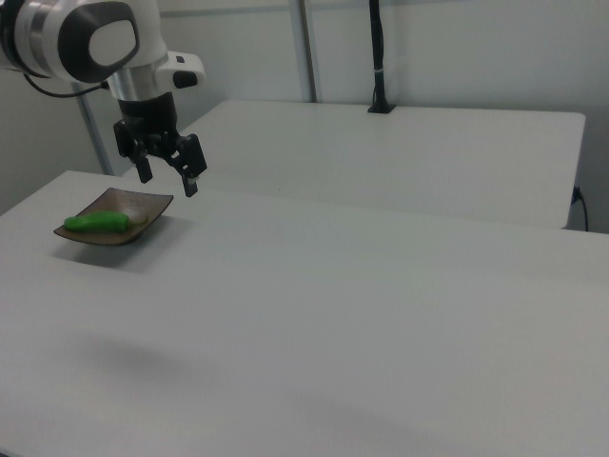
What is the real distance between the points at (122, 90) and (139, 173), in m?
0.178
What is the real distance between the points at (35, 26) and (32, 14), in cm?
1.7
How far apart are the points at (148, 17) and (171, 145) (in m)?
0.182
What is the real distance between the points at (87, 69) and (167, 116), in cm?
16.5
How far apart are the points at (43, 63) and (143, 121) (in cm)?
16.2
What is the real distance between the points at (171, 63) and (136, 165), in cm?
19.7
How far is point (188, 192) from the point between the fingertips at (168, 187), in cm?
5.1
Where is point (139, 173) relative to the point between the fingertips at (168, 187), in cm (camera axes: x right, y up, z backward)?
-4.7, 2.1, 0.0
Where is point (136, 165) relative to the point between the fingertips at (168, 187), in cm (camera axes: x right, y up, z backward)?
-4.9, 3.4, 0.9
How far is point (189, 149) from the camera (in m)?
0.830
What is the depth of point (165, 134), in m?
0.835
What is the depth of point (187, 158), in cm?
83.6
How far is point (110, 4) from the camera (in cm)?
67.8
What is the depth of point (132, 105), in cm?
79.8
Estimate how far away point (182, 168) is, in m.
0.858
